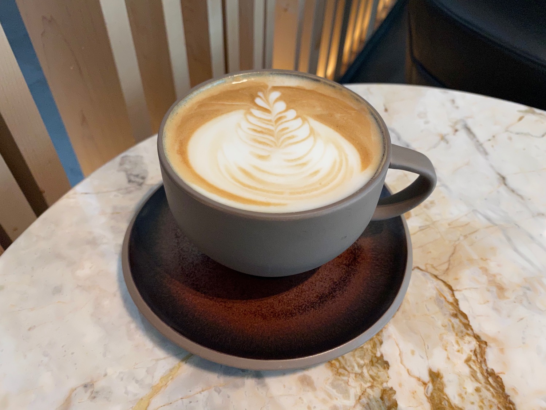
### Need depth of the dark brown saucer at [261, 301] from the camera.
A. 28 cm B. 14 cm
A.

### Along the viewing direction, how far away is the gray ceramic cup at [299, 227]?
A. 5 cm B. 11 cm C. 2 cm D. 24 cm
D.

### Camera distance of the cup rim at [278, 215]?
A. 99 cm B. 24 cm C. 49 cm
B.

### Please verify whether the lens is less than 40 cm from the coffee.
A. Yes B. No
A.

### I'm trying to tell which is farther from the camera, pixel [312, 140] or pixel [443, 197].
A. pixel [312, 140] B. pixel [443, 197]
B.

### Say whether pixel [322, 111] is located less than 68 cm from the camera that shot this.
A. No B. Yes
B.

### For this image, determine the depth of pixel [221, 107].
A. 30 cm B. 6 cm C. 63 cm D. 14 cm
A.

### How far is pixel [443, 197] to the gray ceramic cup at [299, 227]?
A. 16 cm B. 9 cm C. 5 cm
A.

